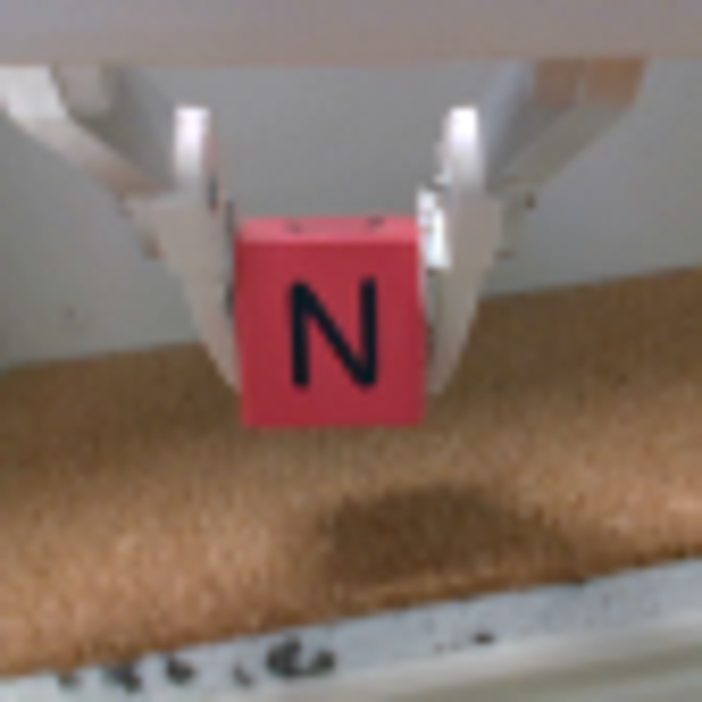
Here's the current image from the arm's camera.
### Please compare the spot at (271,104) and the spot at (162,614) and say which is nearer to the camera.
The spot at (162,614).

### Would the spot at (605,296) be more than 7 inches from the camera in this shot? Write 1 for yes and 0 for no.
1

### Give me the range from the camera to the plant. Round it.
There isn't a plant in this view.

